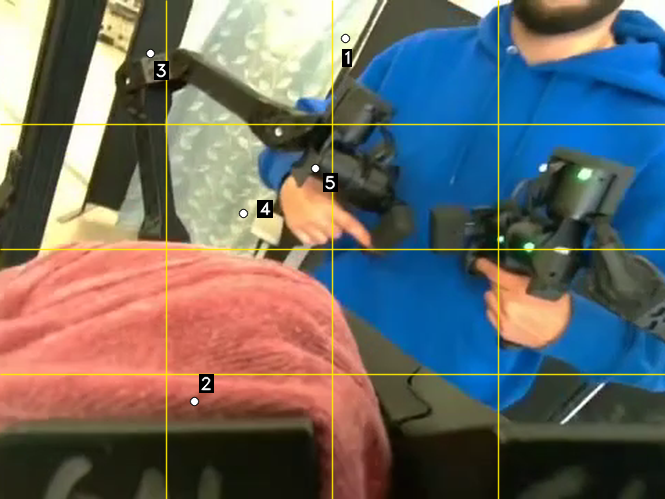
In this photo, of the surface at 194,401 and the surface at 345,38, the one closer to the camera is the surface at 194,401.
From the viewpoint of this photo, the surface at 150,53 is 2.16 m away.
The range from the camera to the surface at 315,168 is 0.58 m.
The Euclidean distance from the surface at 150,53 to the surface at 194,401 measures 2.49 m.
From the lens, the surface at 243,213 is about 2.43 m away.
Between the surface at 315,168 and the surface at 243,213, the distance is 1.91 m.
